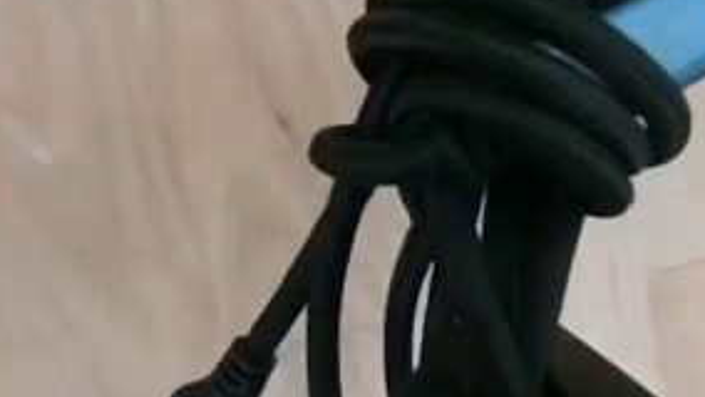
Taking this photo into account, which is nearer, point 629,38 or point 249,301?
point 629,38

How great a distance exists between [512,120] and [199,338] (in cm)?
10.4

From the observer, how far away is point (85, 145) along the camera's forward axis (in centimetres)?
15.7

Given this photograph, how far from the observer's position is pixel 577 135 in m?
0.081

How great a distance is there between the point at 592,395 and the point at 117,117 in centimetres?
11.0

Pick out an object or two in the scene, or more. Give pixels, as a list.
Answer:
- black coiled USB-C cable [500, 90]

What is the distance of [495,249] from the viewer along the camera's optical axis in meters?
0.086

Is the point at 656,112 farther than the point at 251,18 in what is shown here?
No

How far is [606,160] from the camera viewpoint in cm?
8.1

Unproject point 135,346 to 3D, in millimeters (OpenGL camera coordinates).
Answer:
(-44, -30, -166)

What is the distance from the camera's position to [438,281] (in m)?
0.089

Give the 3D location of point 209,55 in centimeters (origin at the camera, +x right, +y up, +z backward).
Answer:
(-2.7, 2.7, -15.5)

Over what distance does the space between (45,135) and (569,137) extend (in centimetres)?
11.0

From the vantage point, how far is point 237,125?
158 mm

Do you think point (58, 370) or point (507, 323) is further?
point (58, 370)

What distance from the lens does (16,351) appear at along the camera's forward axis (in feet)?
0.538

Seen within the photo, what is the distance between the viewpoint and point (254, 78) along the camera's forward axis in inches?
6.17
